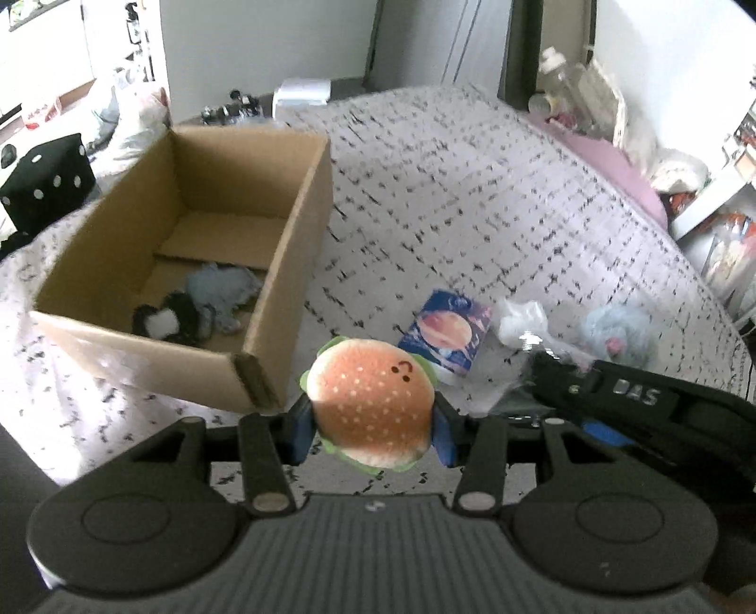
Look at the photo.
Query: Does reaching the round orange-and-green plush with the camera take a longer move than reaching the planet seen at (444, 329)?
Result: no
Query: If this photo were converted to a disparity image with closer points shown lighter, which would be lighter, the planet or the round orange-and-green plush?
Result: the round orange-and-green plush
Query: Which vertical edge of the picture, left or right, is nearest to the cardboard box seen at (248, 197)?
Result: left
